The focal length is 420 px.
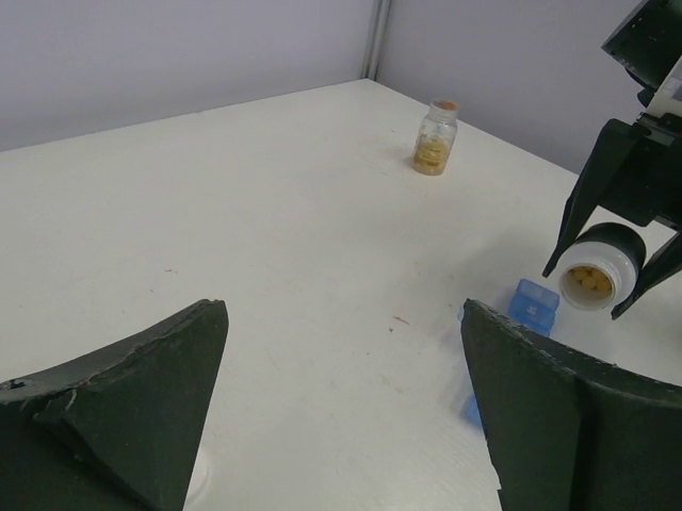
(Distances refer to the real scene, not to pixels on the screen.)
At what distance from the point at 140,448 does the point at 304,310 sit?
282 millimetres

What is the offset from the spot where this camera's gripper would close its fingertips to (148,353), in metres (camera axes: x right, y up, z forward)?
(-0.043, -0.003, -0.056)

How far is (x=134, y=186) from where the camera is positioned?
0.47 m

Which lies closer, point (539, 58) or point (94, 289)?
point (94, 289)

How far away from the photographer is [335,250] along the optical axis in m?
0.44

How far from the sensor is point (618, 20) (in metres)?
0.60

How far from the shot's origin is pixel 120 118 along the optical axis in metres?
0.59

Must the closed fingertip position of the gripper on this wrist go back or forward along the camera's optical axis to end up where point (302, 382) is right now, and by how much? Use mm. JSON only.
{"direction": "forward", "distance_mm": 167}

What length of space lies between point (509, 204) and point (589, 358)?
51.3cm

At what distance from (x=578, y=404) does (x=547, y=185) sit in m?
0.63

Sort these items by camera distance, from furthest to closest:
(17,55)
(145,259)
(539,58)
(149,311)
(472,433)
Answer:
(539,58), (17,55), (145,259), (149,311), (472,433)

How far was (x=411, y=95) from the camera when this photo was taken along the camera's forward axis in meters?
0.87

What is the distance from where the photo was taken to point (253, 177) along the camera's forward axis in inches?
20.60

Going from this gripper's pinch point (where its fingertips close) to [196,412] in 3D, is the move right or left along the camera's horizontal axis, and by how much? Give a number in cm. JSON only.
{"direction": "left", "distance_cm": 4.3}

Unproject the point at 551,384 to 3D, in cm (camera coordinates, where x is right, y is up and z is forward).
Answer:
(4.3, -2.5, 8.4)

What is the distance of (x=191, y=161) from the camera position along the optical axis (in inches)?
20.97

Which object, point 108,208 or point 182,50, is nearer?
point 108,208

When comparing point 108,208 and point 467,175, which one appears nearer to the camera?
point 108,208

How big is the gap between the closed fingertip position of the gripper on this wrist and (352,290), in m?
0.25

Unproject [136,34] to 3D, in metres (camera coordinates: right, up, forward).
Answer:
(-0.273, 0.301, 0.551)

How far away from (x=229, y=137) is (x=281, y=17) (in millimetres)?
258

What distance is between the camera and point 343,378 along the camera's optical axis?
32.4cm

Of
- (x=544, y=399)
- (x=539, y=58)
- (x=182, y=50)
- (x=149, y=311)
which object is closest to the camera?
(x=544, y=399)

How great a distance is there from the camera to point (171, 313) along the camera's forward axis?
34.8 cm

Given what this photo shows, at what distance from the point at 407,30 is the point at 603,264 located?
71.8 centimetres

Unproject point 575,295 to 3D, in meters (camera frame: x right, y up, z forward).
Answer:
(0.162, -0.025, 0.287)

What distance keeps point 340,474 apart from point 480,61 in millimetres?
738
